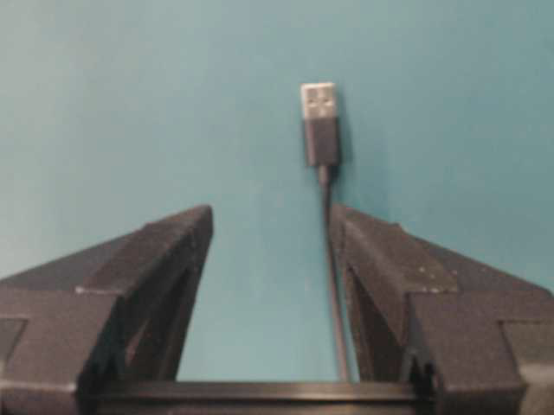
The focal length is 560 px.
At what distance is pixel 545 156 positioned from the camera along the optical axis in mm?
178

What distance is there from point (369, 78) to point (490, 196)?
0.181 ft

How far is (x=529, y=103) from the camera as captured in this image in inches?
7.05

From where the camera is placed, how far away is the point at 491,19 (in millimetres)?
180

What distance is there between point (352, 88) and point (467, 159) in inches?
1.72

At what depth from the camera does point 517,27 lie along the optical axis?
0.584ft

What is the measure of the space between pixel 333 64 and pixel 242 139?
0.038 meters

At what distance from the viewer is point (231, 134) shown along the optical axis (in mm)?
182

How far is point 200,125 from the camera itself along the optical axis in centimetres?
18.1

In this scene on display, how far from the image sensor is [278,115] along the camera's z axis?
0.183m

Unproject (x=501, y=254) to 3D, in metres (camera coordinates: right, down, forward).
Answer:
(0.074, 0.013, 0.183)

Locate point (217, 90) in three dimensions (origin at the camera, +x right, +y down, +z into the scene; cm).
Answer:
(-1.8, -4.0, 18.2)

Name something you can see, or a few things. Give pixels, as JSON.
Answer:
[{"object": "plug", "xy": [318, 125]}]

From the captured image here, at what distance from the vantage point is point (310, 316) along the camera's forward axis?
187mm
